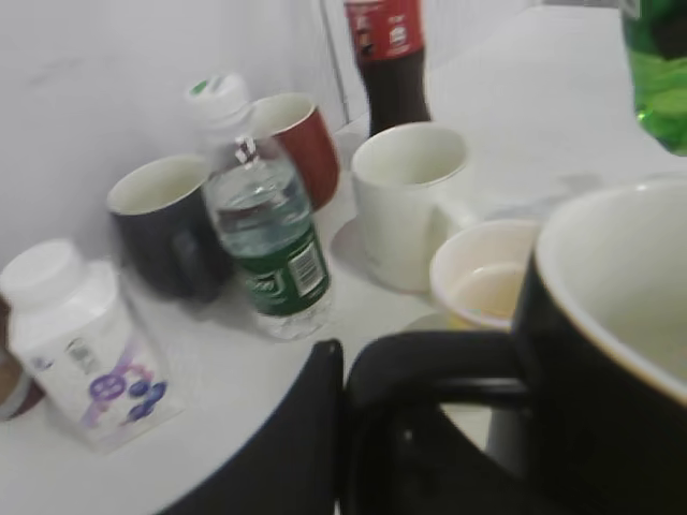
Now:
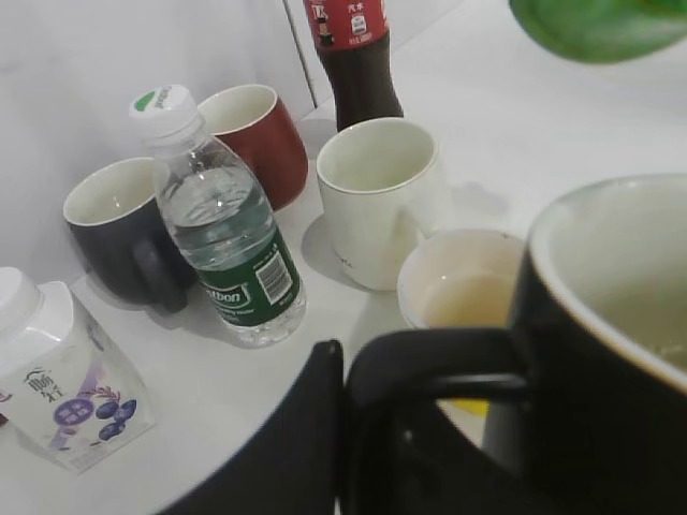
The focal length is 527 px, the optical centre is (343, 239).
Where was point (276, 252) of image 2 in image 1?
[310, 243]
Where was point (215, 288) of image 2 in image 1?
[249, 275]
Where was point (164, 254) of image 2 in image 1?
[202, 244]
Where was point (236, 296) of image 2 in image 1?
[269, 284]
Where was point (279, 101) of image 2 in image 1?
[316, 109]
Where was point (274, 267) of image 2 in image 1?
[307, 258]
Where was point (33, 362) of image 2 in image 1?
[75, 331]
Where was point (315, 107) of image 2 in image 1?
[347, 123]
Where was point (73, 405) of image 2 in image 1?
[108, 379]
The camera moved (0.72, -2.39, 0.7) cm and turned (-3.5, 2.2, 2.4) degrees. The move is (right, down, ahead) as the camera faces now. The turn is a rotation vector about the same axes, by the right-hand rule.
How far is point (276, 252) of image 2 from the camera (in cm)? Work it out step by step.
Same point in image 1: (310, 243)
Lens distortion: small
With the camera's turn undone = (310, 243) rotated by (3.5, -2.2, -2.4) degrees = (289, 213)
Parallax in y = 213 − 252 = -39 px
Pixels from centre = 213 − 239 = -26 px
Depth = (focal length × move down − pixels from centre × move ahead) / parallax = (527 × (-2.39) − (-26) × 0.7) / (-39) = (-1259.53 − (-18.2)) / (-39) = -1241.33 / (-39) = 31.8 cm
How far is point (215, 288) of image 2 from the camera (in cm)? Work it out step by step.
Same point in image 1: (249, 275)
Lens distortion: small
With the camera's turn undone = (249, 275) rotated by (3.5, -2.2, -2.4) degrees = (229, 247)
Parallax in y = 247 − 288 = -41 px
Pixels from centre = 247 − 239 = 8 px
Depth = (focal length × move down − pixels from centre × move ahead) / parallax = (527 × (-2.39) − 8 × 0.7) / (-41) = (-1259.53 − 5.6) / (-41) = -1265.13 / (-41) = 30.9 cm
